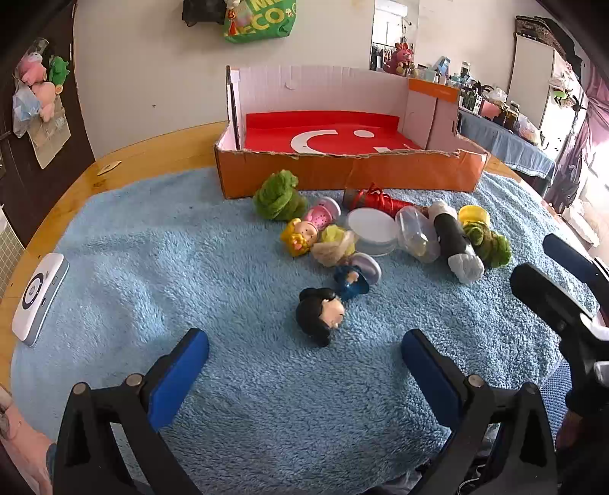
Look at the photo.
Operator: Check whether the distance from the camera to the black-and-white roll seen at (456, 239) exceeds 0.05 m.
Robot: yes
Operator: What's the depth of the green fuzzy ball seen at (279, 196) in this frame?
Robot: 0.151 m
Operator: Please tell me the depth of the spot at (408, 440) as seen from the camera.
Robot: 0.075 m
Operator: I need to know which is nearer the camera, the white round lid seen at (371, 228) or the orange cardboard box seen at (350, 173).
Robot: the white round lid
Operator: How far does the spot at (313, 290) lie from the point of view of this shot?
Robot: 0.112 m
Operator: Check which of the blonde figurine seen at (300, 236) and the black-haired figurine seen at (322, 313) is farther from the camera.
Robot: the blonde figurine
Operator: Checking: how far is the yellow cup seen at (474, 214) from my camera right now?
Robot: 0.149 m
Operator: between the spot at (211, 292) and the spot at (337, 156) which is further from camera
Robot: the spot at (337, 156)
